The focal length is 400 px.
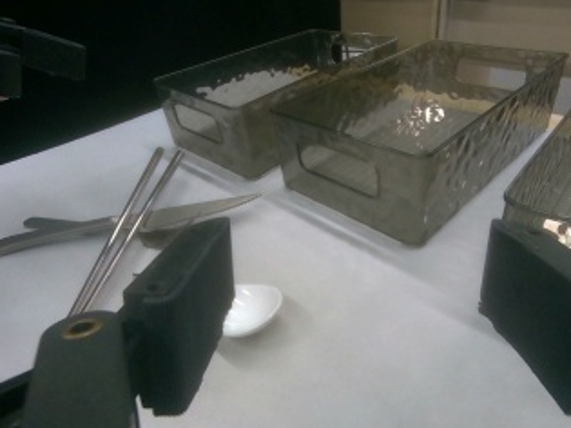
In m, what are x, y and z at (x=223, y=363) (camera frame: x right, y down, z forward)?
(-0.035, 0.086, 0.229)

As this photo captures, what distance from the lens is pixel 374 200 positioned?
286mm

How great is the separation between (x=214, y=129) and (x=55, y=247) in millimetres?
172

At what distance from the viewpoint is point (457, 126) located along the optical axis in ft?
1.401

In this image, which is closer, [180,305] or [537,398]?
[180,305]

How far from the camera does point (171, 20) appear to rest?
37.38 inches

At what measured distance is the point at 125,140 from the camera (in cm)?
51.0

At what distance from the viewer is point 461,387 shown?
19.4cm

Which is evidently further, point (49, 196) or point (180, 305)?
point (49, 196)

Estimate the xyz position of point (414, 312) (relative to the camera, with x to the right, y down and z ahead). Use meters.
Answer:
(0.079, 0.061, 0.236)

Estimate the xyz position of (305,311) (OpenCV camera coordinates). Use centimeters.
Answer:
(1.3, 6.2, 25.1)

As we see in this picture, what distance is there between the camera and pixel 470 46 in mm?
422

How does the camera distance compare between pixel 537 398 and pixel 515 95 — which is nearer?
pixel 537 398

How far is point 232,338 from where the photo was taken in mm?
242

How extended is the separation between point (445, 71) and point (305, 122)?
255 mm

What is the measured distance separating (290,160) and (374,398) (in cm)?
20.6

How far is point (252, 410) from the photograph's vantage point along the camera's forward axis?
204 millimetres

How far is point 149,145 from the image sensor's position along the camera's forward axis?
0.489m

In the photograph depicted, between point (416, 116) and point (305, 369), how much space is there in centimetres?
34.5

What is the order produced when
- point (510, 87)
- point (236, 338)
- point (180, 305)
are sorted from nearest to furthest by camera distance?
1. point (180, 305)
2. point (236, 338)
3. point (510, 87)

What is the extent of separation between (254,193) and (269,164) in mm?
39

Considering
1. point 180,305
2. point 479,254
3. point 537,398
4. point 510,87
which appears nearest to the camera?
point 180,305

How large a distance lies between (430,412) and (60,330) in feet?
0.586
